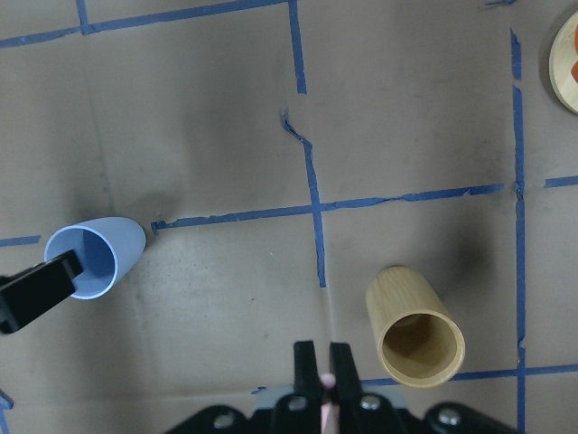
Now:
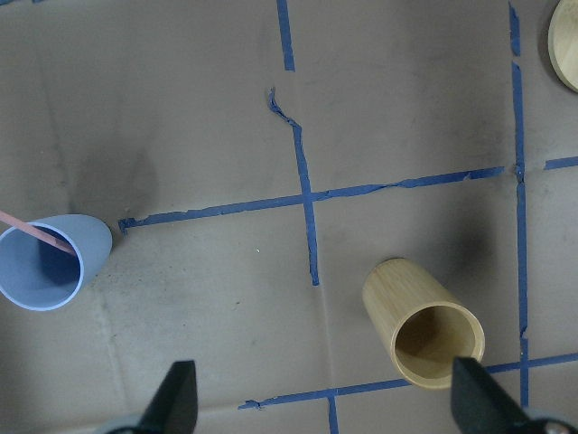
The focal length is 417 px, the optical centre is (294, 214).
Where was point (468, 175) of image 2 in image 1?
[468, 191]
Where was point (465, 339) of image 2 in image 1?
[449, 345]
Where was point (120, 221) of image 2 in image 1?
[153, 224]
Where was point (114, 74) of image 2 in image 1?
[149, 96]
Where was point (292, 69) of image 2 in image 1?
[304, 92]
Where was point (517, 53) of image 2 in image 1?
[518, 77]
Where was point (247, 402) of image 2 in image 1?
[259, 389]
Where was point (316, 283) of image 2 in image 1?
[323, 285]
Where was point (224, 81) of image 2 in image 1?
[243, 103]
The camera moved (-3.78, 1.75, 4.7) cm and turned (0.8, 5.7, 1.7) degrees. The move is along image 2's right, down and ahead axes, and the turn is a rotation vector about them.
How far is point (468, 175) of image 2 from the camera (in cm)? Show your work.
In image 1: (468, 191)
Lens distortion: small
Without the rotation = (468, 191) rotated by (-0.8, -5.7, -1.7) degrees = (420, 193)
Shift in x = 420 - 468 = -48 px
Pixels from centre = 420 - 294 = 126 px
Depth = (focal length × move right - pixels from centre × move ahead) / shift = (417 × (-3.78) - 126 × 4.7) / (-48) = (-1576.26 - 592.2) / (-48) = -2168.46 / (-48) = 45.2 cm
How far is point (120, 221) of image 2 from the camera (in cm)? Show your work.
In image 1: (153, 224)
Lens distortion: small
Without the rotation = (153, 224) rotated by (-0.8, -5.7, -1.7) degrees = (105, 235)
Shift in x = 105 - 120 = -15 px
Pixels from centre = 105 - 294 = -189 px
Depth = (focal length × move right - pixels from centre × move ahead) / shift = (417 × (-3.78) - (-189) × 4.7) / (-15) = (-1576.26 - (-888.3)) / (-15) = -687.96 / (-15) = 45.9 cm
